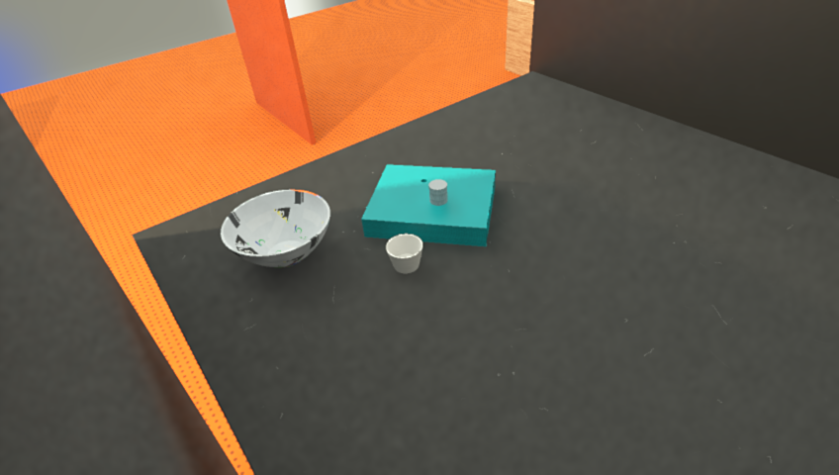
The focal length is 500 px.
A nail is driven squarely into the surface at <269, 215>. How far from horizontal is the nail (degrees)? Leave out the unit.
36
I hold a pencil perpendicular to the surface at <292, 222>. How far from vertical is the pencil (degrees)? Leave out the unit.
48
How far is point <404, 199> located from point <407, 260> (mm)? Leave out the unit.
153
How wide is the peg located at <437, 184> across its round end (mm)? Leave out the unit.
31
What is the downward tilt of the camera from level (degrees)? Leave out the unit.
39
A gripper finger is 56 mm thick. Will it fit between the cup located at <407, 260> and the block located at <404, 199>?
No
